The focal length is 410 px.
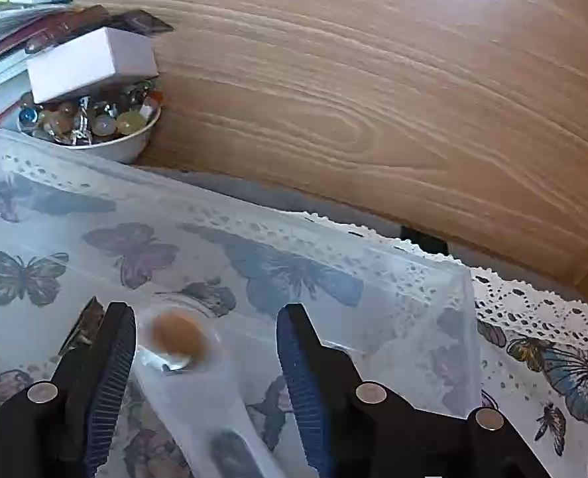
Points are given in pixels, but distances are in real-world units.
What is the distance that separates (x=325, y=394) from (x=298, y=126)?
251mm

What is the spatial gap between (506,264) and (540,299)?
0.064m

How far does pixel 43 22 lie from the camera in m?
0.217

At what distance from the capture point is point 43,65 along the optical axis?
0.721 ft

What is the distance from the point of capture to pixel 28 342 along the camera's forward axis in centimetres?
16.9

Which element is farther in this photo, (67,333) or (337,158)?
(337,158)

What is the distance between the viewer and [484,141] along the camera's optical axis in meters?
0.280

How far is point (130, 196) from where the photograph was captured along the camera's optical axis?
0.835 ft

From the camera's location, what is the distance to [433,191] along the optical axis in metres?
0.316

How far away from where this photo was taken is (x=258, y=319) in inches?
8.66

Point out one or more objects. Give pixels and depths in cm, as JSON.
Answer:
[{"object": "wooden back wall", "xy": [413, 42], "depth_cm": 24.7}, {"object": "white bowl", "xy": [108, 138], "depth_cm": 24.4}, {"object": "small white box", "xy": [91, 61], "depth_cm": 21.9}]

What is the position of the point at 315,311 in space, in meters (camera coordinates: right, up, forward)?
(0.013, -0.041, 0.233)

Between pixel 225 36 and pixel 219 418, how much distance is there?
24.9 cm

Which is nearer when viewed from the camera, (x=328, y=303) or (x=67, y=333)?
(x=67, y=333)

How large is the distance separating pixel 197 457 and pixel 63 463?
0.292 feet

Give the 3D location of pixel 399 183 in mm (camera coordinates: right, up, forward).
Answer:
(85, 42, 318)

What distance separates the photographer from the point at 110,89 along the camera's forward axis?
25.0 cm

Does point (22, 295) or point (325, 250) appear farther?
point (325, 250)
